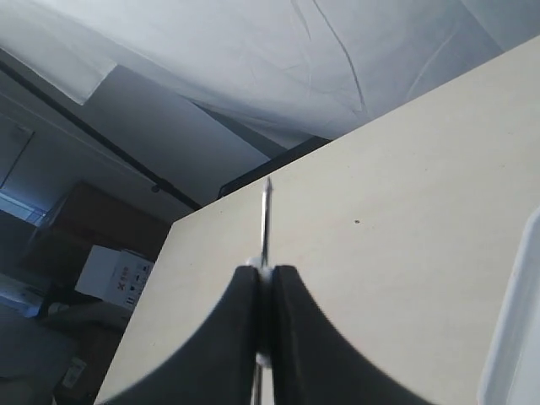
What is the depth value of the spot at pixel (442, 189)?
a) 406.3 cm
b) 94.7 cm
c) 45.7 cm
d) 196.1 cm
c)
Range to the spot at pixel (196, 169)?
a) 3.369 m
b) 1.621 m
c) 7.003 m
b)
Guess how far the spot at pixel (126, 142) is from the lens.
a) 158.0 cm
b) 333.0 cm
a)
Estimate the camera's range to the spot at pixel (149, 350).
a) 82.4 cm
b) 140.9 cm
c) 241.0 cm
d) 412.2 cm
a)
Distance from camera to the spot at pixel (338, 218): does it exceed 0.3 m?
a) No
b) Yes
b)
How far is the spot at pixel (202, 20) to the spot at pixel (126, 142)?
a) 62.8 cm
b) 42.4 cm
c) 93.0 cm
c)
